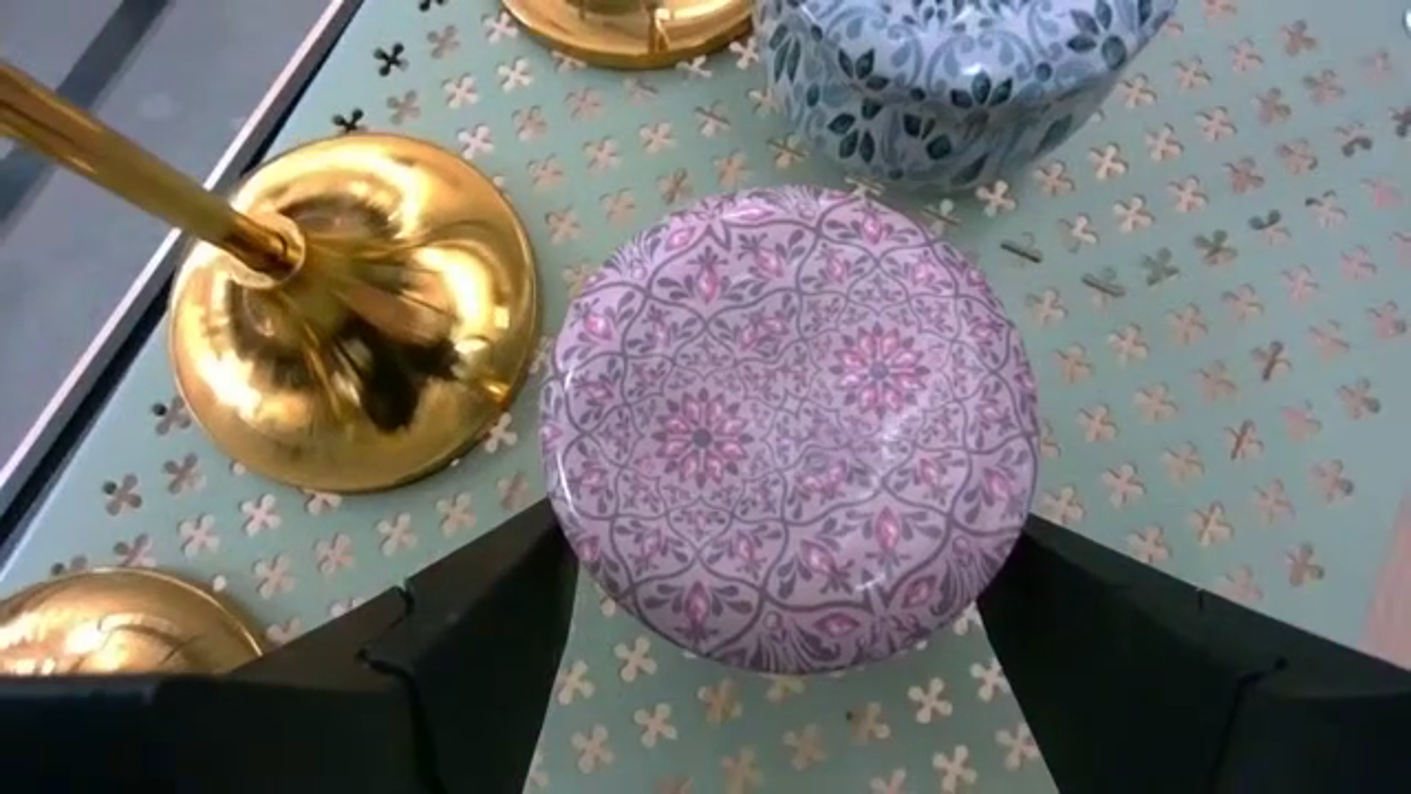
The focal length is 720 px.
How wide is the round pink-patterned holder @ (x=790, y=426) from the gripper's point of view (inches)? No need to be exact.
2 inches
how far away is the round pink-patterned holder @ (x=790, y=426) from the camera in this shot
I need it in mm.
80 millimetres
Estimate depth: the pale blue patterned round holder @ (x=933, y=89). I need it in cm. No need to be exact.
10 centimetres
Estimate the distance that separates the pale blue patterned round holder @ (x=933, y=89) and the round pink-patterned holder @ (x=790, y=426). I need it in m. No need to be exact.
0.05 metres
